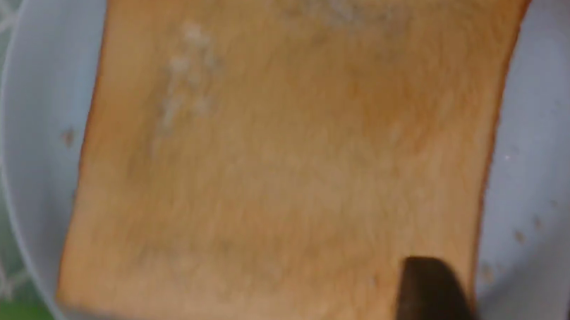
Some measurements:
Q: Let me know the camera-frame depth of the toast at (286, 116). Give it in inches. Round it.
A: The estimated depth of the toast at (286, 116) from the camera is 7 in.
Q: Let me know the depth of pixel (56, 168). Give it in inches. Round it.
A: The estimated depth of pixel (56, 168) from the camera is 8 in.
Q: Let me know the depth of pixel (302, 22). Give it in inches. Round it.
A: The estimated depth of pixel (302, 22) from the camera is 7 in.
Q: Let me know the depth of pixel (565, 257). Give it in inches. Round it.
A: The estimated depth of pixel (565, 257) from the camera is 7 in.
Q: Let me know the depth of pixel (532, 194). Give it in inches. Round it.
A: The estimated depth of pixel (532, 194) from the camera is 7 in.
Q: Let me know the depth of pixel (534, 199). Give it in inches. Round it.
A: The estimated depth of pixel (534, 199) from the camera is 7 in.
